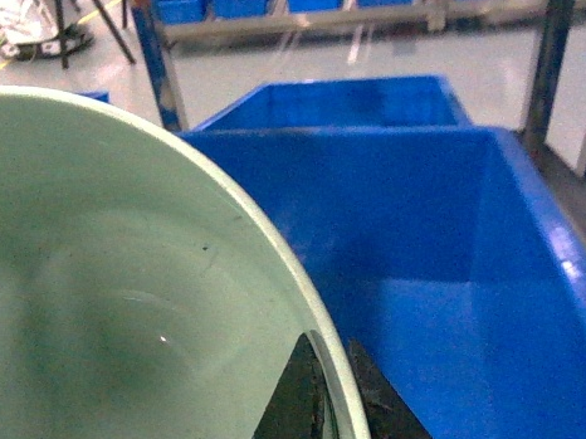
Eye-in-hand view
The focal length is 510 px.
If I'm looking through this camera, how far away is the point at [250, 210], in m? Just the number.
0.079

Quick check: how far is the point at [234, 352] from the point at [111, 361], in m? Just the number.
0.031

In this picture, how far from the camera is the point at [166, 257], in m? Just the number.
0.108

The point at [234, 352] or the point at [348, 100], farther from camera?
point at [348, 100]

